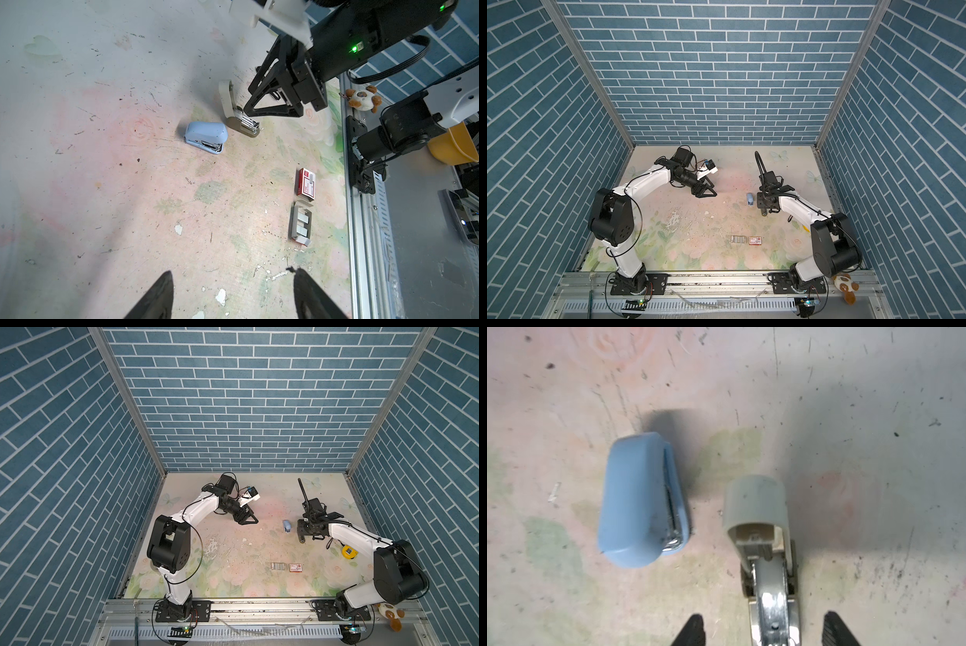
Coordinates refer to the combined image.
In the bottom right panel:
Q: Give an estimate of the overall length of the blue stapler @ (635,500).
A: Estimated 57 mm.
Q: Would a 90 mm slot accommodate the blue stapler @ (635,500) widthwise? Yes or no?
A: Yes
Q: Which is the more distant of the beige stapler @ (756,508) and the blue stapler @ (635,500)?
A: The blue stapler is deeper.
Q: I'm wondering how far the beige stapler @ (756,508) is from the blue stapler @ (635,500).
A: Roughly 66 mm in a straight line.
